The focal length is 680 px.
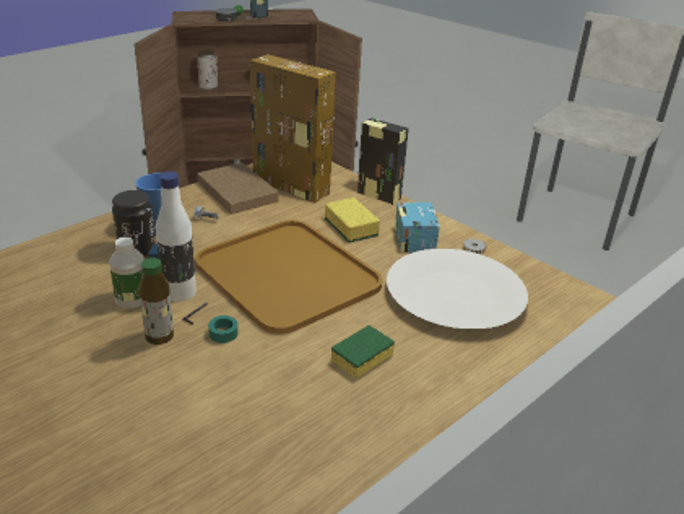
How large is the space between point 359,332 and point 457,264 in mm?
305

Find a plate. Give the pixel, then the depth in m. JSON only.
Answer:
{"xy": [457, 288], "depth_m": 1.260}

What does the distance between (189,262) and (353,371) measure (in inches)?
13.46

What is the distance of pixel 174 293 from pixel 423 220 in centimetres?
49.9

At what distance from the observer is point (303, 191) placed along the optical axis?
59.81 inches

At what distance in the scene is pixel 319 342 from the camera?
1118 millimetres

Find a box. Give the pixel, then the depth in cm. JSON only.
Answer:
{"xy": [238, 187], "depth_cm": 150.5}

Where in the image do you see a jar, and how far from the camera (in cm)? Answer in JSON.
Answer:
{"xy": [134, 220], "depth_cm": 124.0}

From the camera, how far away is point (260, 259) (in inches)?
51.52

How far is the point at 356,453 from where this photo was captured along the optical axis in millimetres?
931

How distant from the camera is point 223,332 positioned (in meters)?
1.094

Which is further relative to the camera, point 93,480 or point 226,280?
point 226,280

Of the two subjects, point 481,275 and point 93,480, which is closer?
point 93,480

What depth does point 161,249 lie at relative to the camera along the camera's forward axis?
3.724 ft

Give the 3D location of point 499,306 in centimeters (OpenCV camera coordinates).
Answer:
(27.2, 8.5, 121.5)

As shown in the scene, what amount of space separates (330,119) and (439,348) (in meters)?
0.574

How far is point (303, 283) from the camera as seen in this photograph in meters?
1.248

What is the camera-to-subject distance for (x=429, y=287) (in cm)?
125.9

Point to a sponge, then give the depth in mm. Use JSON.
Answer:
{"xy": [363, 350], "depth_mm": 1066}

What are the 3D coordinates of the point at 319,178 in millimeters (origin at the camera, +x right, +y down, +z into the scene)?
(-50, -172, 1492)
